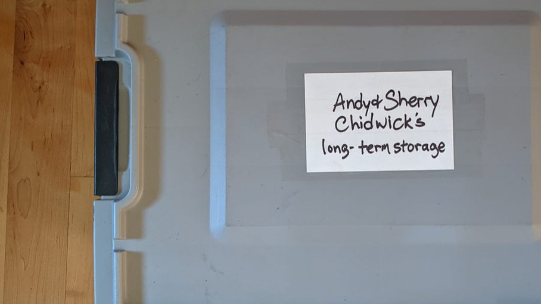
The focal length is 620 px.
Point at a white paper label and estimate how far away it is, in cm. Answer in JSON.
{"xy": [380, 121], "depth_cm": 64.4}
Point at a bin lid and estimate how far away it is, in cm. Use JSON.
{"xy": [373, 121], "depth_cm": 64.4}
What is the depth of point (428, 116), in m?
0.64
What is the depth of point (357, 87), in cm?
64.3
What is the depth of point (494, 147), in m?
0.65
